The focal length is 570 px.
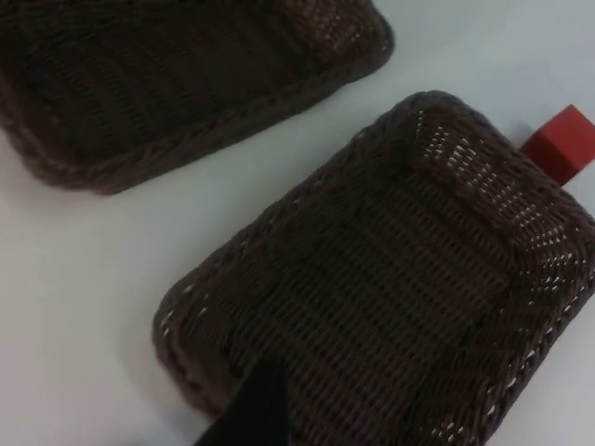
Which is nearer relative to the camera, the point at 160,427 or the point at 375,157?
the point at 160,427

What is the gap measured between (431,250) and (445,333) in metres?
0.065

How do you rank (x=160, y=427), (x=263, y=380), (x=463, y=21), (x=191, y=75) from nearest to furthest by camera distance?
1. (x=263, y=380)
2. (x=160, y=427)
3. (x=191, y=75)
4. (x=463, y=21)

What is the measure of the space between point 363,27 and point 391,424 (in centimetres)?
31.0

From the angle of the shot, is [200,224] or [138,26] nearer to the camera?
[200,224]

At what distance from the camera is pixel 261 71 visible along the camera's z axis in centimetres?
48.1

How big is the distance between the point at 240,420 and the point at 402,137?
1.267 feet

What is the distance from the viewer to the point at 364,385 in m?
0.382

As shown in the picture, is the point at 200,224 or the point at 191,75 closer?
the point at 200,224

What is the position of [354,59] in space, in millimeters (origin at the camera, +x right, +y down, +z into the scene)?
(44, -143, 469)

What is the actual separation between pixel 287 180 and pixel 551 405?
25.7 cm

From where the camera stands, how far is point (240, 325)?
0.384m

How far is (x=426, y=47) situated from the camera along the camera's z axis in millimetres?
553

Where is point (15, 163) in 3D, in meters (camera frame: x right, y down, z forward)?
(-0.209, -0.052, 0.422)

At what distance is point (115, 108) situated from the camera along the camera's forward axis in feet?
1.437

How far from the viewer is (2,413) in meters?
0.347

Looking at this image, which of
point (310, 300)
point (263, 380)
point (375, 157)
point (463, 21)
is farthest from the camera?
point (463, 21)

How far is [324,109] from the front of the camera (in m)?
0.497

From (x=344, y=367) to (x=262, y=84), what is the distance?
240 millimetres

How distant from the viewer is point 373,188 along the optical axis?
45.5 cm

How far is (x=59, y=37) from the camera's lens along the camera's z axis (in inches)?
17.72

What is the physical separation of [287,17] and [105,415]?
1.187 ft

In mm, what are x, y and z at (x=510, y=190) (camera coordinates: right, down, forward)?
(158, -33, 432)
